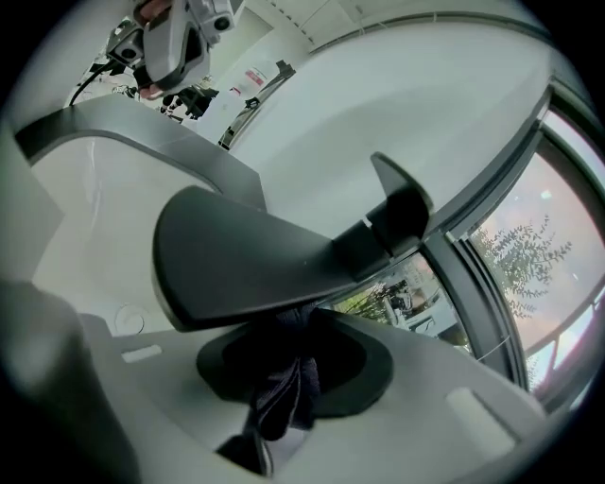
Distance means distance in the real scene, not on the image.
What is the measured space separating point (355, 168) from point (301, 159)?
0.626 feet

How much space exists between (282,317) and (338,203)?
0.214 m

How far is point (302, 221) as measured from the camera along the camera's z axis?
0.962 ft

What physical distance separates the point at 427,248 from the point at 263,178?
592 millimetres

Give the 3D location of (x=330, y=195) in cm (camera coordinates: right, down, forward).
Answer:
(5.9, -8.3, 26.7)

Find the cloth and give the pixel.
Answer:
(284,392)

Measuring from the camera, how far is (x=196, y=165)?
227 millimetres

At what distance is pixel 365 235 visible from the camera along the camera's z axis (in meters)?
0.102

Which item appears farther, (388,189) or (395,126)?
(395,126)

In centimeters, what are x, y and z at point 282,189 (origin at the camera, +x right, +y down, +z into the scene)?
(-4.9, -13.5, 38.5)

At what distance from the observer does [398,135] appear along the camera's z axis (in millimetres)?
205

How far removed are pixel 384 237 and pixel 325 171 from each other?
0.838ft

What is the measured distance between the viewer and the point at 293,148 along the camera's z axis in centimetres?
43.4

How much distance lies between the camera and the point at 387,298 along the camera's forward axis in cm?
48.3

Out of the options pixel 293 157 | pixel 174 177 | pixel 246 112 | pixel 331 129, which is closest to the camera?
pixel 174 177

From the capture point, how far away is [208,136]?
1.103 meters

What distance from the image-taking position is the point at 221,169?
11.43 inches

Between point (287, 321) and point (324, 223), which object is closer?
point (287, 321)
